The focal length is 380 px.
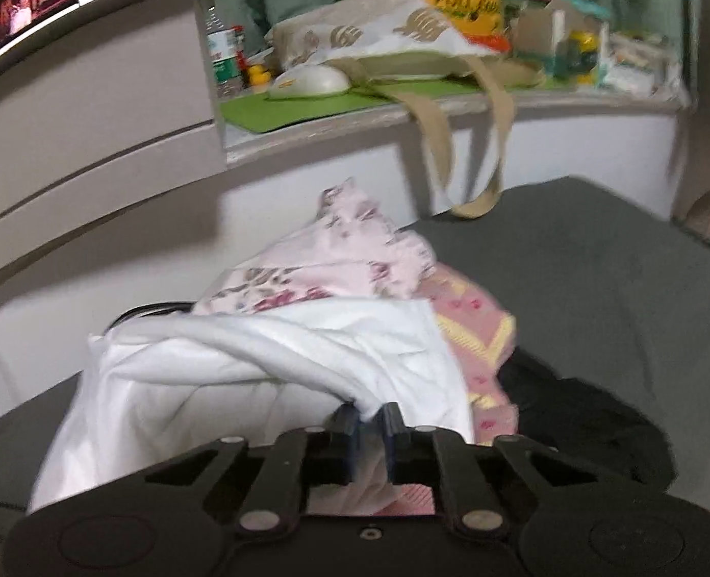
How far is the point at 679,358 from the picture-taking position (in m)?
0.273

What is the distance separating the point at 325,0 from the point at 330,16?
1.003 feet

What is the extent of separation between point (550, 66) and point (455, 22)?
21.8 centimetres

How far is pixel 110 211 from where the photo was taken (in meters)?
0.217

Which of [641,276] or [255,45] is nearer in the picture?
[641,276]

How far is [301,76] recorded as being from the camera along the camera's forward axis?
0.376m

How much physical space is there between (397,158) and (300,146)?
0.111m

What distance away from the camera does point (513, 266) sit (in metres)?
0.387

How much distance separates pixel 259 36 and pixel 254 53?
1.99 inches

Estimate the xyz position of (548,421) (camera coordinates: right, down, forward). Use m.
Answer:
(0.127, 0.085, 0.214)

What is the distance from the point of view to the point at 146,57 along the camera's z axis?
0.170 meters

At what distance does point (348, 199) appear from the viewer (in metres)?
0.280

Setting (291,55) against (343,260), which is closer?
(343,260)

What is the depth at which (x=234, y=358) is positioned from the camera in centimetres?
13.3

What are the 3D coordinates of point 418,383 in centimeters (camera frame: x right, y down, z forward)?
(2.6, 3.9, 15.2)

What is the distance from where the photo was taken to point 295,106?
33.9cm

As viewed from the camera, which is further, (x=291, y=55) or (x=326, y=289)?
(x=291, y=55)

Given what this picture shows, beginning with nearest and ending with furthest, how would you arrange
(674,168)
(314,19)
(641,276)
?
(641,276) < (314,19) < (674,168)

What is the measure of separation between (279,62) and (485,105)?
454 mm

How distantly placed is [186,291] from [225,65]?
0.439m

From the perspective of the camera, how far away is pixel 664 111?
2.422ft

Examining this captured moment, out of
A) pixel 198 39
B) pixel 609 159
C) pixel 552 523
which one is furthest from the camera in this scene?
pixel 609 159

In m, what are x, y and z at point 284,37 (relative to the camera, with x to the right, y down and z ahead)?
(-0.129, -0.455, 0.569)
